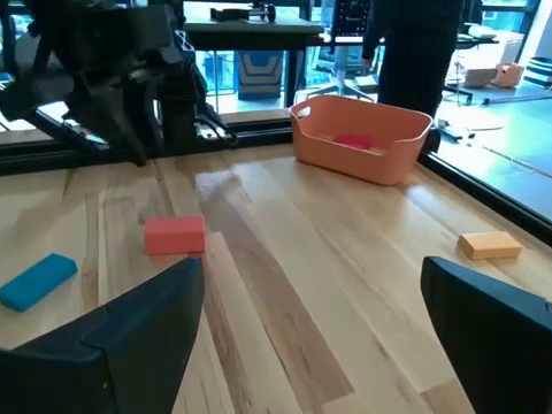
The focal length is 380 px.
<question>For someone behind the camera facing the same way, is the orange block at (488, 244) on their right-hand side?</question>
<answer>yes</answer>
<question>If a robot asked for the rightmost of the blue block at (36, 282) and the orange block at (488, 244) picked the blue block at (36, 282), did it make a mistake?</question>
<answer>yes</answer>
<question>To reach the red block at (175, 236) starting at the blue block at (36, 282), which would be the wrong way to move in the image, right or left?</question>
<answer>left</answer>
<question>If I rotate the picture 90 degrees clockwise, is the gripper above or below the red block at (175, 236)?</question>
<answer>below</answer>
